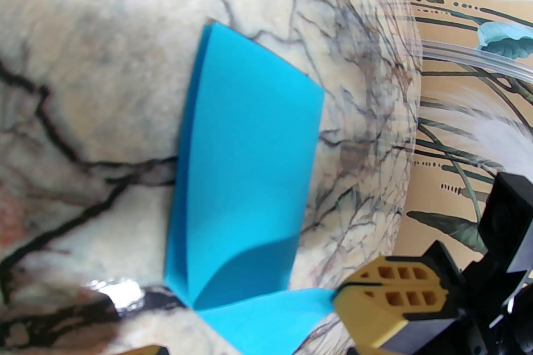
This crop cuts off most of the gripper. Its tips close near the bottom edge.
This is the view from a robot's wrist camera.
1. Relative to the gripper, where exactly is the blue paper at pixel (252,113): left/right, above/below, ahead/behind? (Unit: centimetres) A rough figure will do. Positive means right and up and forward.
1, 6, 7
